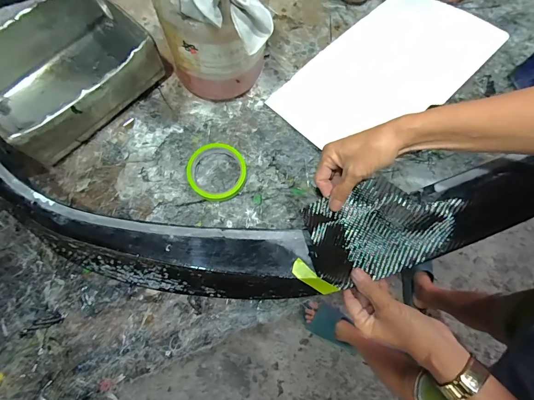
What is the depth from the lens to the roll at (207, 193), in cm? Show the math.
Opposite edges: (186, 172), (246, 172)
Physical size parallel to the image plane ≈ 9.6 cm
Size in pixels = 246 - 186 = 60 px
Focal length ≈ 320 px
Distance = focal length * physical size / size in pixels = 320 * 9.6 / 60 = 51.2 cm
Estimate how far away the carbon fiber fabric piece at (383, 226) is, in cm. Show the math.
Opposite edges: (312, 262), (465, 201)
Physical size parallel to the image plane ≈ 20.9 cm
Size in pixels = sqrt((465 - 312)^2 + (262 - 201)^2) = 165 px
Distance = focal length * physical size / size in pixels = 320 * 20.9 / 165 = 40.5 cm
